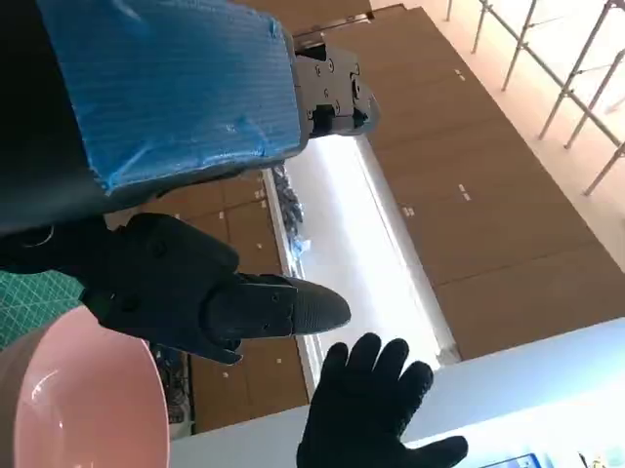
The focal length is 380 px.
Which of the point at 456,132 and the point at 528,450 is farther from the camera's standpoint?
the point at 456,132

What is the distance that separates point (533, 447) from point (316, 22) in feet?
10.498

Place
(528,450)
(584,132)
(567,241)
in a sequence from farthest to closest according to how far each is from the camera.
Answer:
1. (584,132)
2. (567,241)
3. (528,450)

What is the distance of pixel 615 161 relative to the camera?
2374 millimetres

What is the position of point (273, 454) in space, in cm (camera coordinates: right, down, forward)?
(-9.2, 53.8, 93.4)

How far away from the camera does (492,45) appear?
3.064 meters

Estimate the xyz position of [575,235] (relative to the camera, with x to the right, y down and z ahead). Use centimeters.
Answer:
(130.4, -0.5, 187.1)

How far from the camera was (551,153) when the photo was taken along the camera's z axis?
8.403 feet

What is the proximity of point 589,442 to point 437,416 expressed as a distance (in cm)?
46.8

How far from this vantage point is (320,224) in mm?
2210

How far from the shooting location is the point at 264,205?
7.175ft

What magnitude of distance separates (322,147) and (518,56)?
1781mm

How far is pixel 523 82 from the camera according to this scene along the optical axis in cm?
284.8

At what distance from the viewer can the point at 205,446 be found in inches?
38.38

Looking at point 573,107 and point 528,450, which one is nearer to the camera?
point 528,450

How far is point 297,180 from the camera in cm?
238.7

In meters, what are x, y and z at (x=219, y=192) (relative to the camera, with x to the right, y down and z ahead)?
(-0.547, -0.261, 2.280)

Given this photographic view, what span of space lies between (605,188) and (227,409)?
2.544 meters

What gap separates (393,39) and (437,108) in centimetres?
77.5

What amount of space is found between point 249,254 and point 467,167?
1311 mm

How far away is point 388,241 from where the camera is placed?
2.084 meters

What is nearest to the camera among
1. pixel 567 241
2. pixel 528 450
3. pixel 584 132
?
pixel 528 450
